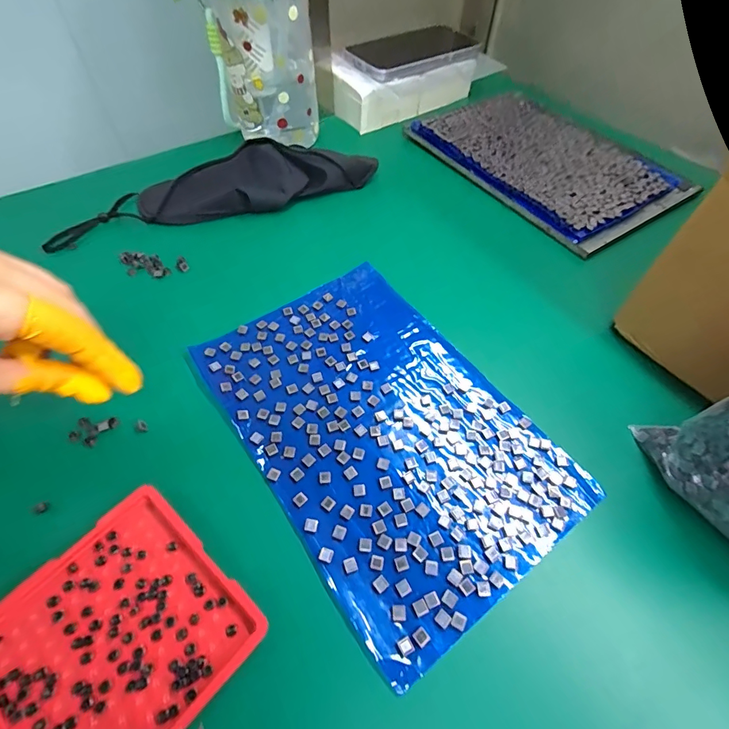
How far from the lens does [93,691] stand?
0.576 feet

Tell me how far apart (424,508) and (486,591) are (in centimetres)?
4.8

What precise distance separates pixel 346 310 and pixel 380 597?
185mm

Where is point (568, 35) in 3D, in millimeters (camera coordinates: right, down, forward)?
(284, -457, 571)

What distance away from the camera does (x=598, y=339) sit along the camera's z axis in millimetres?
310

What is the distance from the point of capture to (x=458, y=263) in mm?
406

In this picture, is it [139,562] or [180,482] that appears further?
[180,482]

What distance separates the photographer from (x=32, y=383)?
0.19 metres

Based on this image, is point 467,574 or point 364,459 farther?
point 364,459

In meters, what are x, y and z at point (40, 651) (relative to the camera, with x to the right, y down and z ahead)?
(-0.145, 0.128, 0.184)

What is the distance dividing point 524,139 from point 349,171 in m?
0.20

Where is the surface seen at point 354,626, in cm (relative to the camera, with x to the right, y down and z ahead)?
(-0.5, 12.1, 18.9)

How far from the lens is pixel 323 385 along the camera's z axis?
0.26m

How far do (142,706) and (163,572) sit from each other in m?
0.05

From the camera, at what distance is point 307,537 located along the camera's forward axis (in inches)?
8.29

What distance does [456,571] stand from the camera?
0.668 feet

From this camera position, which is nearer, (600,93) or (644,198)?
(644,198)

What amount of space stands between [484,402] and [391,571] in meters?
0.11

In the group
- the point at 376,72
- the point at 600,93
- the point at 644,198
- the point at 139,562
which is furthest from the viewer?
the point at 600,93

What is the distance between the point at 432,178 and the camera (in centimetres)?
41.6

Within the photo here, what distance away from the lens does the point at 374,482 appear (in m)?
0.23

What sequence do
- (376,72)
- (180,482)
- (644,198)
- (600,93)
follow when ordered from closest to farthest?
1. (180,482)
2. (644,198)
3. (376,72)
4. (600,93)

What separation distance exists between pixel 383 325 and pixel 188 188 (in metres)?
0.22
